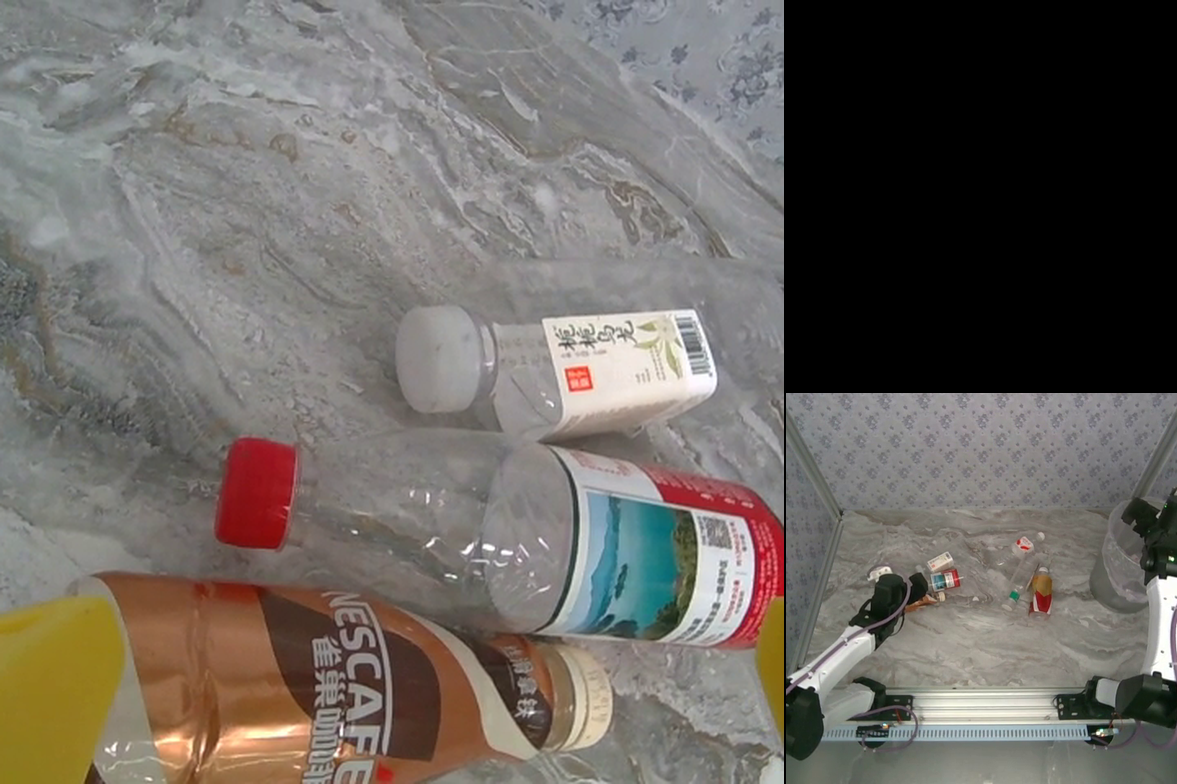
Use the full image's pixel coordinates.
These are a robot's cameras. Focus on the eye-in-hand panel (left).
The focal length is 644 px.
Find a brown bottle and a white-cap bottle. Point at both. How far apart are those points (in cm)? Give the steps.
Brown bottle: pixel (340, 679), depth ≈ 15.3 cm
White-cap bottle: pixel (560, 373), depth ≈ 23.6 cm
Difference across the image ≈ 10.3 cm
Depth difference = 23.6 - 15.3 = 8.3 cm
Total distance = sqrt(difference across the image^2 + depth difference^2) = sqrt(10.3^2 + 8.3^2) = 13.2 cm
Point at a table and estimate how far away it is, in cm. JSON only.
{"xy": [144, 245], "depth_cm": 24.5}
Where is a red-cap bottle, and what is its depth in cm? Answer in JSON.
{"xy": [552, 540], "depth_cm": 18.8}
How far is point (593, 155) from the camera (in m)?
0.38
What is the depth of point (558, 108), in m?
0.39
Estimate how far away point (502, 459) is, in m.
0.20
